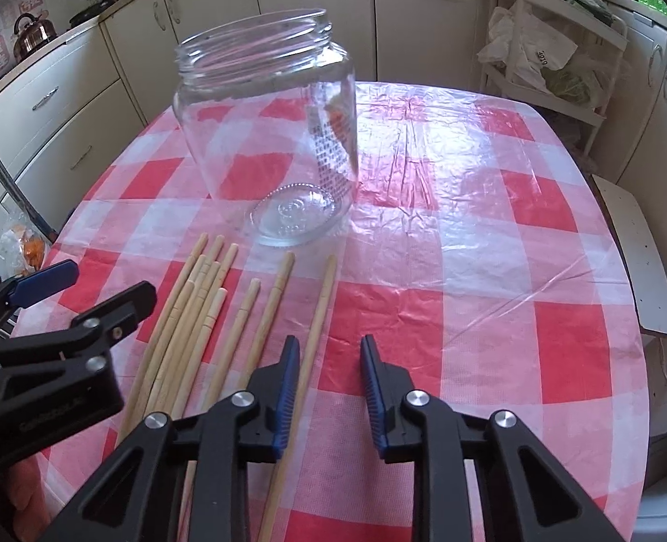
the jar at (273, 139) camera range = 11 cm
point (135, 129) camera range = 104 cm
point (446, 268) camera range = 15 cm
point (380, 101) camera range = 25 cm
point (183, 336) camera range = 14 cm
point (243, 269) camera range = 16 cm
